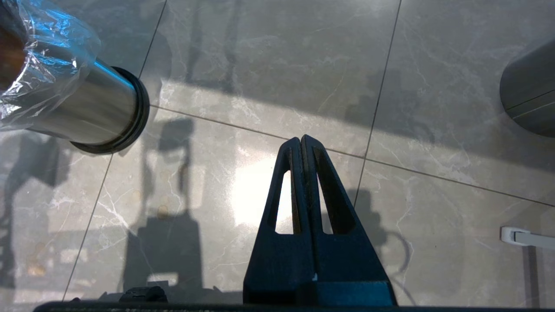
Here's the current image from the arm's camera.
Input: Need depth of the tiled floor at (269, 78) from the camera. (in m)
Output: around 0.677 meters
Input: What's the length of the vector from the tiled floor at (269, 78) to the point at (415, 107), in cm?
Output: around 35.0 centimeters
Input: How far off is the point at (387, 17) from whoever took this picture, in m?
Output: around 0.675 meters
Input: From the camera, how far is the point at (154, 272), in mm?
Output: around 634 millimeters
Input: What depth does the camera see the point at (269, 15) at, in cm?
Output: around 69.7 centimeters
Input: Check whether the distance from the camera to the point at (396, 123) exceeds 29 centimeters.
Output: yes
